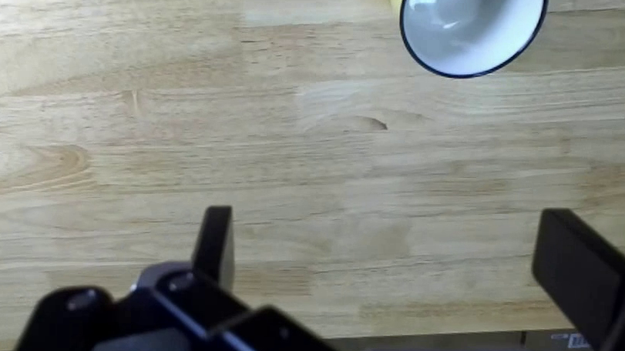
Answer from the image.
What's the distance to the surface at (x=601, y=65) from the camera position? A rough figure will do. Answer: 50 cm
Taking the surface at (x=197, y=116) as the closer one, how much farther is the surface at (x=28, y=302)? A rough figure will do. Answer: 11 cm
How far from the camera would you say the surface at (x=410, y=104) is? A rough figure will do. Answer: 51 cm
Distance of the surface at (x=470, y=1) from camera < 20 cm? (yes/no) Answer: No
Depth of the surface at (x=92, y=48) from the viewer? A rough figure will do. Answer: 46 cm
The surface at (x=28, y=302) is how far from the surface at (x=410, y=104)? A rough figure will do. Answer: 46 cm
